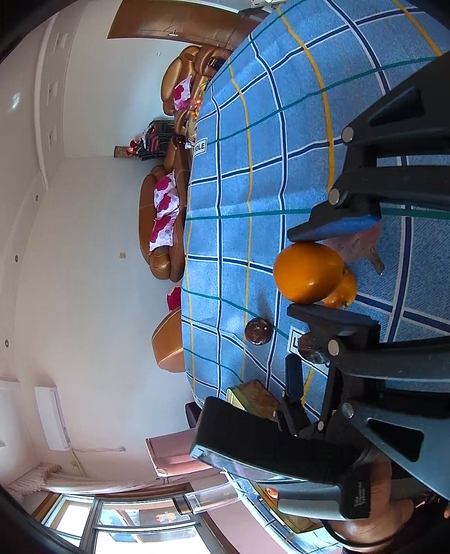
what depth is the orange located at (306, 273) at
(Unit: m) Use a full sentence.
Measured from the camera, the orange located at (306, 273) is 0.10 metres away.
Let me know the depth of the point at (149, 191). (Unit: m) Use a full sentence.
Relative to the camera, the point at (149, 191) sits at a depth of 2.91 metres.
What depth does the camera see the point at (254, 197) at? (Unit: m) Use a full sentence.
The point at (254, 197) lies at roughly 0.30 metres from the camera.
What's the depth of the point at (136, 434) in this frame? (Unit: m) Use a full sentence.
The distance between the lens and the point at (136, 434) is 1.71 metres.
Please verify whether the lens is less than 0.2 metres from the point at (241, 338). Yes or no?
No
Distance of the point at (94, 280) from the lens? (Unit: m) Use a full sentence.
From the viewpoint of this photo, the point at (94, 280) is 2.33 metres away.
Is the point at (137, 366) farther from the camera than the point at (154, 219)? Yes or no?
No
